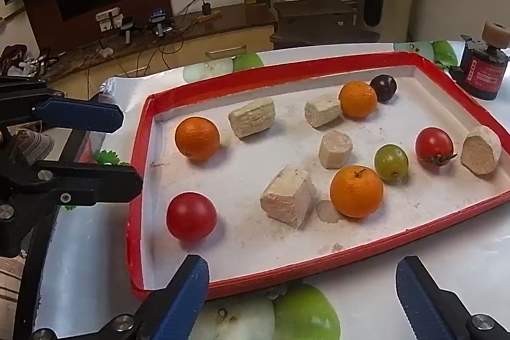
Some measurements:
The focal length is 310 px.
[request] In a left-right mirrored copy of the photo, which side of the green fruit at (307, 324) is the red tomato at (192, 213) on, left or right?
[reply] right
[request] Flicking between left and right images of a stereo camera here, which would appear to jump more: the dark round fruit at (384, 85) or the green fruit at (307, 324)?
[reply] the green fruit
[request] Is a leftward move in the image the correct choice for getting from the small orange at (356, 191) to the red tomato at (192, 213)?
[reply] yes
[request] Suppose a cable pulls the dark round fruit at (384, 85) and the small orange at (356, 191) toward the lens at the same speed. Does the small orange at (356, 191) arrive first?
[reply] yes
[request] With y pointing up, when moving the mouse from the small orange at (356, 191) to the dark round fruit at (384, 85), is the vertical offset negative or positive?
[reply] positive
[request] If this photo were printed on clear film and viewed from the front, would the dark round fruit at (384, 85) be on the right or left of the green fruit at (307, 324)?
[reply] right
